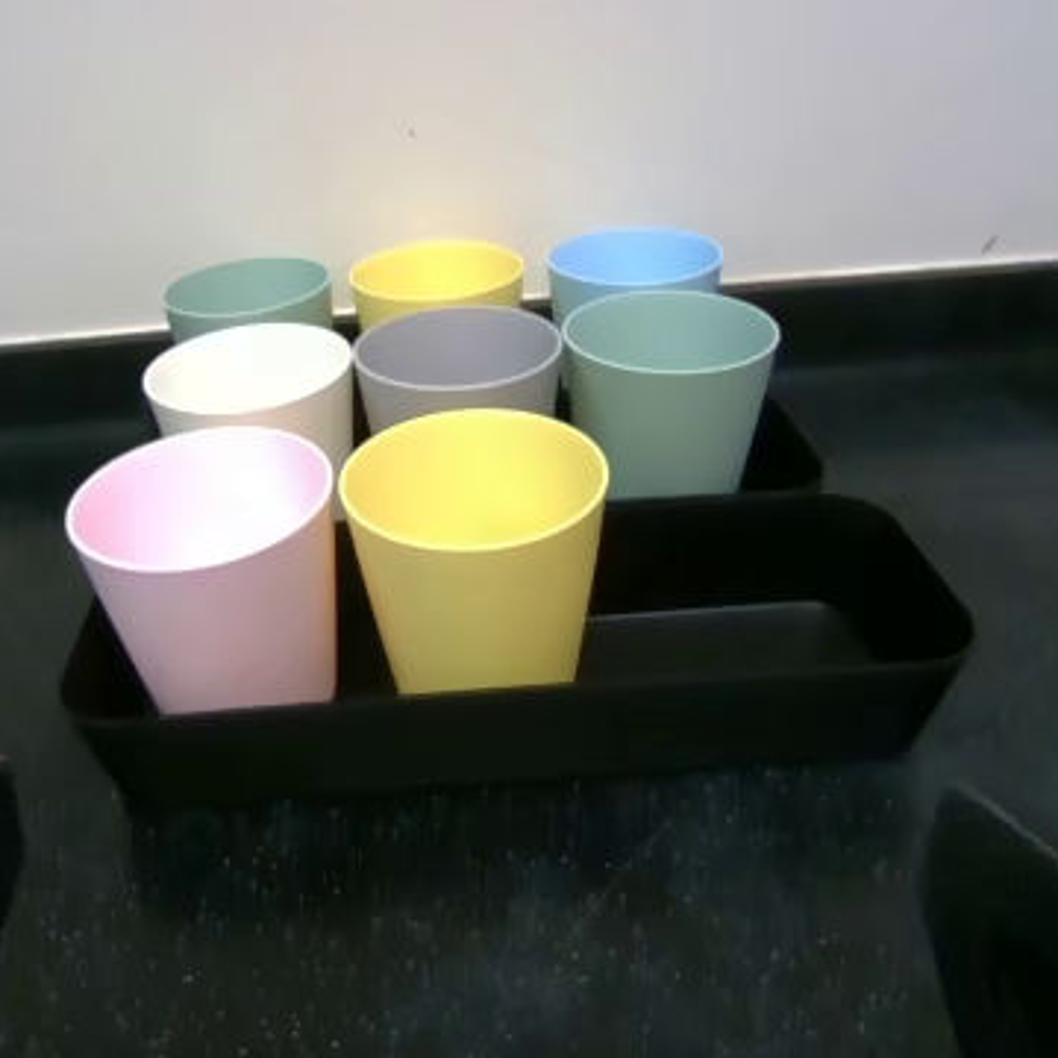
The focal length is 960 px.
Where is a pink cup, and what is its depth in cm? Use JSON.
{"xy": [207, 568], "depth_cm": 24.0}
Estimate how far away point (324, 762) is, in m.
0.27
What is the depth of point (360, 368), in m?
0.34
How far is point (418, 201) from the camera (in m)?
0.46
